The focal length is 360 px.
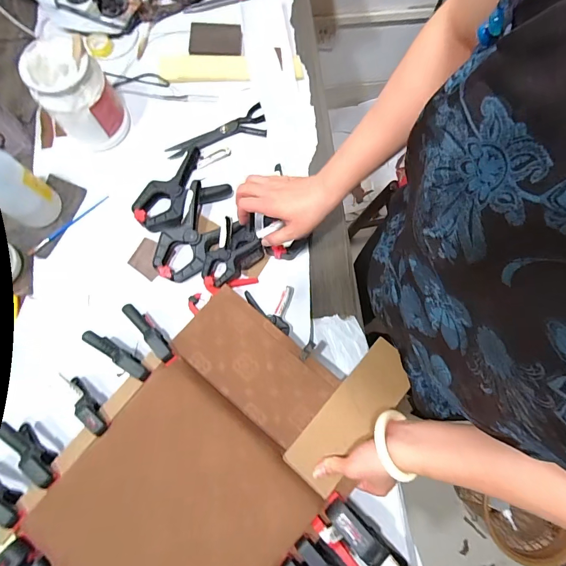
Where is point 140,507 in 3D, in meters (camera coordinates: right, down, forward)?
(-0.184, 0.289, 0.462)

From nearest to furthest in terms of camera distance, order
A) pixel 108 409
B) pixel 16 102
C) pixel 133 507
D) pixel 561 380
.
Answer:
pixel 561 380
pixel 133 507
pixel 108 409
pixel 16 102

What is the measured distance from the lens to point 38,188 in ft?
2.016

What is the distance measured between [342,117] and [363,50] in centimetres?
32.2

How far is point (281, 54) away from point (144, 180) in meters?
0.386

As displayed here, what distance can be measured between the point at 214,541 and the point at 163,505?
8.3 cm

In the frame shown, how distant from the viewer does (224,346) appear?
0.549m

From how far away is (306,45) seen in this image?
1.376 meters

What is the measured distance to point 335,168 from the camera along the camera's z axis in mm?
469

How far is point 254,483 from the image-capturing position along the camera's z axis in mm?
488

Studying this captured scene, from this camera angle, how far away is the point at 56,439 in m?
0.561

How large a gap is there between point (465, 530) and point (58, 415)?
1.379 meters

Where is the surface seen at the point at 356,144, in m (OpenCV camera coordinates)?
(0.091, -0.173, 0.447)

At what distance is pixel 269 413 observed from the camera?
0.525 meters

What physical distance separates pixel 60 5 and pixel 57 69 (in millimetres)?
346

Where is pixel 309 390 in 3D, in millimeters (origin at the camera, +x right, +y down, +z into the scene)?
(39, 160, 533)

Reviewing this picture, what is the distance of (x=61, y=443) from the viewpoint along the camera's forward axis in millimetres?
560

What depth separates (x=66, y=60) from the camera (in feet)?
1.967

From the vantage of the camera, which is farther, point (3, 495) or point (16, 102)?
point (16, 102)

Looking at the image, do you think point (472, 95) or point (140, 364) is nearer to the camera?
point (472, 95)

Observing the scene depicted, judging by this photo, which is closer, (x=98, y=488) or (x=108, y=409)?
(x=98, y=488)

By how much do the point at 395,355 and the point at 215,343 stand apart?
27.5 cm

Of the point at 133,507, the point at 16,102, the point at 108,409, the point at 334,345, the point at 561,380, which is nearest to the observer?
the point at 561,380
